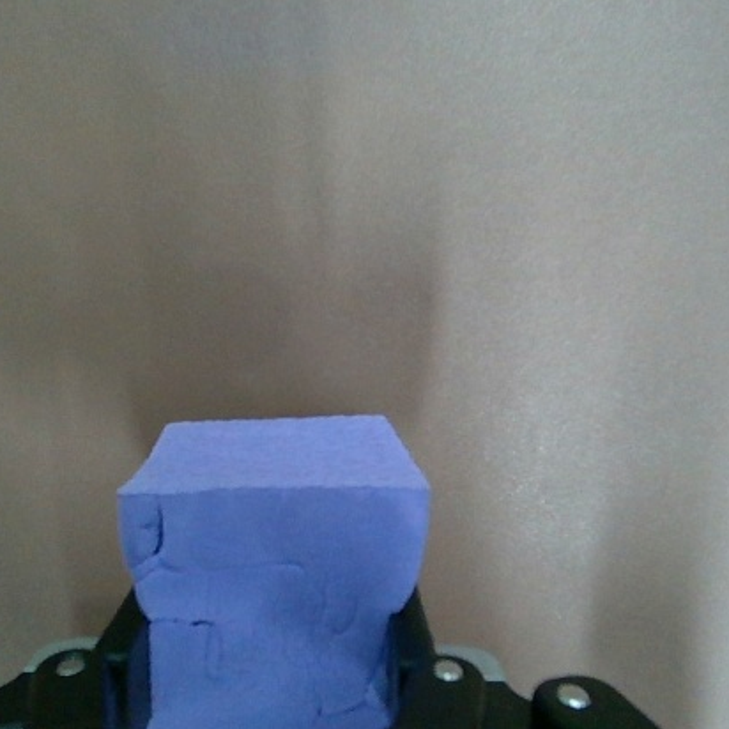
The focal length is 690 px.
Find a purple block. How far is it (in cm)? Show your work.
Pixel: (273, 533)
Edge pixels: (140, 604), (410, 590)
Apparent span = sqrt((410 - 140)^2 + (604 - 590)^2) = 270 px
Real span: about 5.3 cm
Distance from the camera = focal length * real span / apparent span = 690 * 5.3 / 270 = 13.5 cm
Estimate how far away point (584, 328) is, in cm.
18.8
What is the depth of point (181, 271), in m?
0.194
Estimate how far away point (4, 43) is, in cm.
18.3
